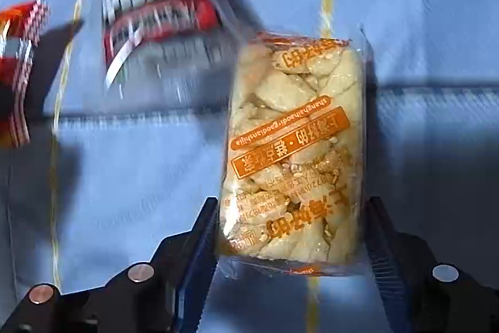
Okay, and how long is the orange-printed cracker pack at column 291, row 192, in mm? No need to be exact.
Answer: 78 mm.
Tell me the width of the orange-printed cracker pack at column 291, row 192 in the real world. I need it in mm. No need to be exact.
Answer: 44 mm.
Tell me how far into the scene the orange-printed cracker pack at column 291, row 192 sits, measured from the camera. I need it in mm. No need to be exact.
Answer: 107 mm.
